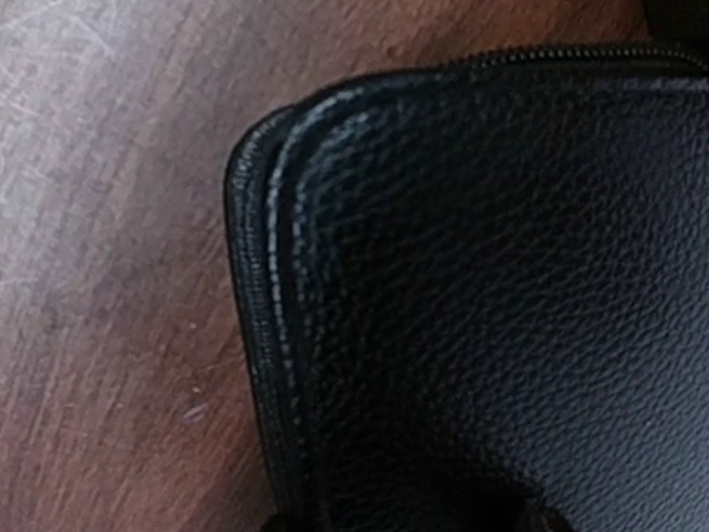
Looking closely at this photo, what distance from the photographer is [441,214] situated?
78mm

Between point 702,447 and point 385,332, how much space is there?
7.2cm

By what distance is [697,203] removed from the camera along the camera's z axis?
0.091 metres

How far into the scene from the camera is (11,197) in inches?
3.80

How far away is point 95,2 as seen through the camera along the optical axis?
92mm

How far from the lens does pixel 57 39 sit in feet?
0.301

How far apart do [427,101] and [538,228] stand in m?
0.024

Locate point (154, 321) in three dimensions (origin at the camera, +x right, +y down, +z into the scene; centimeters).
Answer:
(-3.6, 1.0, 10.7)

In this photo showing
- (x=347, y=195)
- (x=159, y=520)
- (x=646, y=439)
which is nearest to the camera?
(x=347, y=195)

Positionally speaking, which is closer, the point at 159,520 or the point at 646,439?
the point at 646,439

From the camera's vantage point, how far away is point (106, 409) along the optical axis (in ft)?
0.357

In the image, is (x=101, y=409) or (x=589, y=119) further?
(x=101, y=409)

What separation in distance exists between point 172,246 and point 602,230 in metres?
0.071

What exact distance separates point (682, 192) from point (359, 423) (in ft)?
0.203

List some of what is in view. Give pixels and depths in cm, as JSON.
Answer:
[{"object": "black zip case", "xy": [542, 305], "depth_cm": 8.6}]

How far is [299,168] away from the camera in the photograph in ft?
0.242

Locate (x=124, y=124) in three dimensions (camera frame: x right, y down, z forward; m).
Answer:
(-0.039, -0.023, 0.098)

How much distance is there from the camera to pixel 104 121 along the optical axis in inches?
3.82
